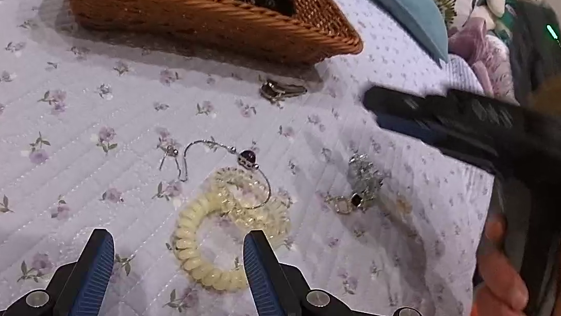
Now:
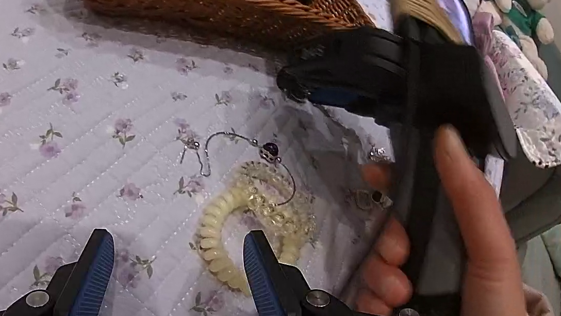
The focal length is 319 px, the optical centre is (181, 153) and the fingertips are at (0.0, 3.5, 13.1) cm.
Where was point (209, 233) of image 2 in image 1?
[184, 234]
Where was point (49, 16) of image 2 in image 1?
[40, 31]
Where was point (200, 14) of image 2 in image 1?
[184, 27]
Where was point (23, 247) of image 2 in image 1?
[13, 244]
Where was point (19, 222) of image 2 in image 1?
[9, 222]
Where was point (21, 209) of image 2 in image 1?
[12, 210]
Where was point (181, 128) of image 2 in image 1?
[162, 137]
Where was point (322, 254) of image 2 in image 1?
[297, 256]
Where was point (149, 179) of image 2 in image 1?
[130, 184]
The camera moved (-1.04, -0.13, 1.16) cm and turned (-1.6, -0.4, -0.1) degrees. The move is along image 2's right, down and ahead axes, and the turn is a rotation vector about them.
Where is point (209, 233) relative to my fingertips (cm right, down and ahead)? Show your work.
In image 1: (184, 234)
Lens distortion: small
With the camera's turn undone = (184, 234) rotated by (1.6, 0.4, 0.1) degrees = (186, 225)
Shift in x = 186 - 209 = -23 px
Pixels from centre = 186 - 181 = 5 px
Depth = (focal length * move right - pixels from centre * move ahead) / shift = (319 * (-1.04) - 5 * 1.16) / (-23) = (-331.76 - 5.8) / (-23) = -337.56 / (-23) = 14.7 cm
Right of the camera = (x - centre x) * depth / focal length = (209 - 181) * 14.7 / 319 = 1.3 cm
Down from the camera = (y - centre y) * depth / focal length = (233 - 153) * 14.7 / 319 = 3.7 cm
Offset = (right, down, depth) - fingertips = (1.3, 3.7, 14.7) - (0.0, 3.5, 13.1) = (1.3, 0.2, 1.6) cm
Between the fingers? no
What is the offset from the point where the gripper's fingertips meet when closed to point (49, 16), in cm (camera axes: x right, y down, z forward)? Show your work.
In image 1: (40, 31)
Lens distortion: too large to triangulate
Estimated depth ≈ 19.9 cm
Right of the camera ≈ -9.4 cm
Down from the camera ≈ -9.8 cm
Offset = (right, down, depth) - fingertips = (-9.4, -9.8, 19.9) - (0.0, 3.5, 13.1) = (-9.4, -13.3, 6.8) cm
Between the fingers? no
